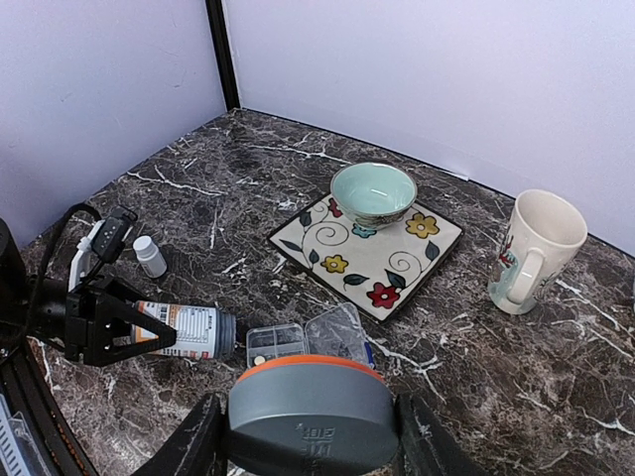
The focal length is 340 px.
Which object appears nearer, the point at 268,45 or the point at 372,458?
the point at 372,458

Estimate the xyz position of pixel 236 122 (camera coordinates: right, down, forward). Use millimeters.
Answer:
(-178, -289, 799)

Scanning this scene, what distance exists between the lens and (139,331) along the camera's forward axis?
282mm

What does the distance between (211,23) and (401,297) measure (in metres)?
0.797

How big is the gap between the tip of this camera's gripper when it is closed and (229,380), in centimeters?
29.1

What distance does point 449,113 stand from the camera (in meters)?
0.550

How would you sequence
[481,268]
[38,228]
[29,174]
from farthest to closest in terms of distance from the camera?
[38,228] → [29,174] → [481,268]

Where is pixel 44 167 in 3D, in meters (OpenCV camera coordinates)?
(-0.560, -0.152, 0.560)

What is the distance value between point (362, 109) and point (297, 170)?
0.200m

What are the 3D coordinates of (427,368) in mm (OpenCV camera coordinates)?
(131, 143, 343)

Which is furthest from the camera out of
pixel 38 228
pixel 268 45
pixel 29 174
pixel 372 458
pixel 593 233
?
pixel 268 45

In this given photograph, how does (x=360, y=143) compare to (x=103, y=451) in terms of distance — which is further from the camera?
(x=360, y=143)

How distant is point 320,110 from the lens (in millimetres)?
741

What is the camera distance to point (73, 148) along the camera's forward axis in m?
0.602

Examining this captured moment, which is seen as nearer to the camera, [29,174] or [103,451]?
[103,451]

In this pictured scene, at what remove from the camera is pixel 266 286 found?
0.441 m

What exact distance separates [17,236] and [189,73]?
572mm

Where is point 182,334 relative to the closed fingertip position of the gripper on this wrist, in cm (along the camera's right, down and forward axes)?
(-11.9, 3.8, 20.2)

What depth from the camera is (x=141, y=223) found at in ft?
1.816

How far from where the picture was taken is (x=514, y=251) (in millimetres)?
324

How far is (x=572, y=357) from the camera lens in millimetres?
318

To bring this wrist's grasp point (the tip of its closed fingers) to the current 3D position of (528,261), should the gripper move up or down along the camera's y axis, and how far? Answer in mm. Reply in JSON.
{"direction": "up", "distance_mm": 30}

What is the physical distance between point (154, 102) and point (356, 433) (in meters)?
0.845

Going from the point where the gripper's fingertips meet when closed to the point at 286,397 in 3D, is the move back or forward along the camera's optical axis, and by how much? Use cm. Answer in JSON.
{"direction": "back", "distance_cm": 1.9}

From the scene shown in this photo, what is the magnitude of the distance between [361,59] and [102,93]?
0.556 m

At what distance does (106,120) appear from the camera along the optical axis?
641 mm

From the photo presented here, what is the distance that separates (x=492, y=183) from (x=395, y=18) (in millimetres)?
353
